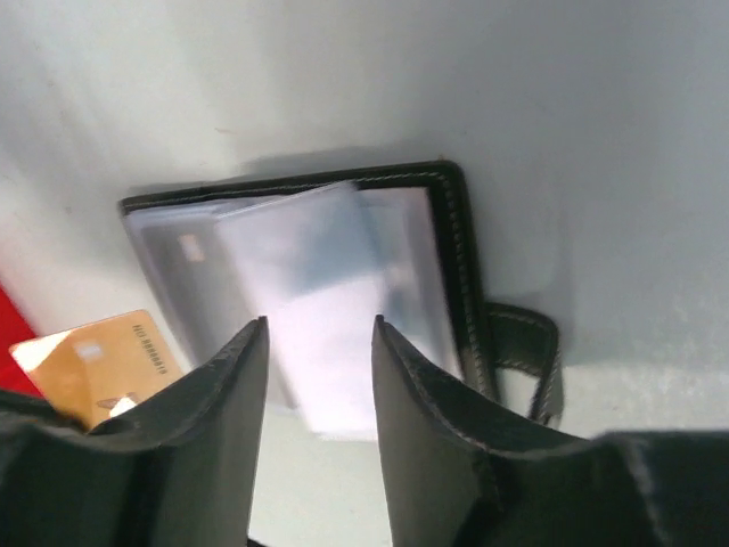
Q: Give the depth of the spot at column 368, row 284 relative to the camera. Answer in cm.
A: 14.5 cm, roughly.
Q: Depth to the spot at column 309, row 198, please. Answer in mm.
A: About 140 mm.
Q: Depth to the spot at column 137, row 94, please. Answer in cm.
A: 17.4 cm from the camera.
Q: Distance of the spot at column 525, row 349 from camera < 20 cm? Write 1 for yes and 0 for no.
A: 1
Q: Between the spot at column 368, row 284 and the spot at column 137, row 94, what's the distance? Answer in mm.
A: Best guess: 113 mm.
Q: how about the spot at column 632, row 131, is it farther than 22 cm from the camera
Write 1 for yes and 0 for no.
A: 0
